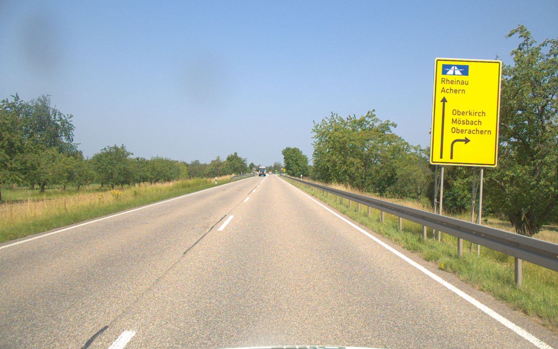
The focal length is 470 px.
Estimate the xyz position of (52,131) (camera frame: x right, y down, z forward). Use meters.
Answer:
(-34.07, -5.57, 69.19)

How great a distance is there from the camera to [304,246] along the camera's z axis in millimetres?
9910

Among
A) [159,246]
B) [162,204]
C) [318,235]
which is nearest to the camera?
[159,246]

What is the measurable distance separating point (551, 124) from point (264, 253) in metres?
11.2

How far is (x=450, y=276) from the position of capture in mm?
7168

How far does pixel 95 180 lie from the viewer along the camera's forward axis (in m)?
60.4

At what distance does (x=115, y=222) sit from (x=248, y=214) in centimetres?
488

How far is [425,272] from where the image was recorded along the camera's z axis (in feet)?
24.2

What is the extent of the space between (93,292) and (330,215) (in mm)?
12016

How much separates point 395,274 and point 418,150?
110ft

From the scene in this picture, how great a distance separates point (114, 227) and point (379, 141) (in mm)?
31849

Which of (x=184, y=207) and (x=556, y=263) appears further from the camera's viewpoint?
(x=184, y=207)

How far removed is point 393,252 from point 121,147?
200 ft

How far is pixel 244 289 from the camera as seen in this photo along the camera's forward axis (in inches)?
251

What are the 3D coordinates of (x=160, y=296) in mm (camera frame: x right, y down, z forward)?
(-1539, 1482, 5850)

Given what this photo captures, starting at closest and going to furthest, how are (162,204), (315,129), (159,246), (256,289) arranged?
(256,289), (159,246), (162,204), (315,129)

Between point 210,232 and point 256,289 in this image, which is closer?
point 256,289

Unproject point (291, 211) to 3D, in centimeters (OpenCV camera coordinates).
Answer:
(32, 152, 1876)

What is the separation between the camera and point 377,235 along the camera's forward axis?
38.9 feet

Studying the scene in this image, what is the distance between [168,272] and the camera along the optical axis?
720 cm

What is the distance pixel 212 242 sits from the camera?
10.2 metres

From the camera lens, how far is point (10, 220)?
45.2 feet

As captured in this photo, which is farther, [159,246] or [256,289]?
[159,246]
